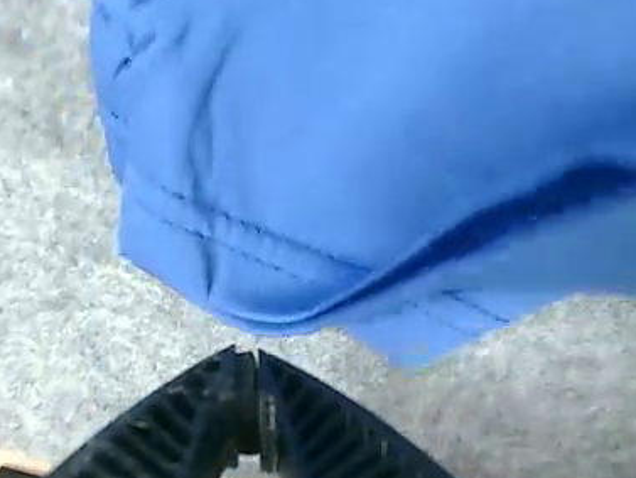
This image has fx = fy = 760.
- whats closer to the camera the spot at pixel (297, 389) or the spot at pixel (31, 399)
Answer in a sentence.
- The spot at pixel (297, 389) is in front.
- How much distance separates the camera from the spot at pixel (579, 230)? In m, please. Answer in a sentence.
- It's 0.137 m away.
- How far is the spot at pixel (614, 289) from me, looking through this camera? In m, please. Tell me briefly.
- Looks like 0.147 m.
- depth of the spot at pixel (616, 16)
In m, please. Answer in a sentence.
- The camera is 0.122 m from the spot at pixel (616, 16).
